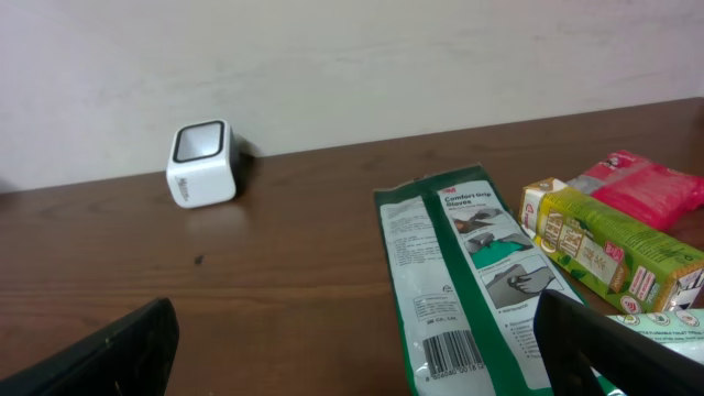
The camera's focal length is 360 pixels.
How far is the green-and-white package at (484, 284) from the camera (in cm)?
28.1
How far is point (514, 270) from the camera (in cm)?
29.3
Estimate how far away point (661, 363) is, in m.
0.059
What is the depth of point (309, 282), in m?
0.349
